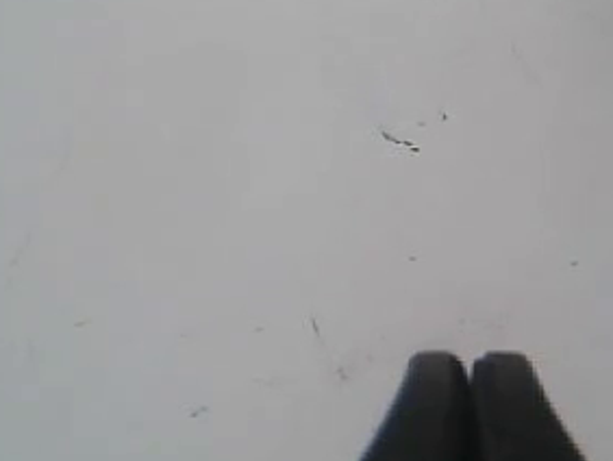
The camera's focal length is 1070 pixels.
Prompt: How far away does point (14, 303) sit from the point where this was shot? No need to be exact.
Response: about 31cm

Prompt: Where along the depth axis is point (48, 90), counting from the camera? No need to be exact.
Response: about 36cm

Prompt: Find the depth of point (390, 144). No need to be exact.
Response: about 32cm

Prompt: what's the real distance point (311, 233) to point (14, 303)
No need to be exact.
Response: about 8cm

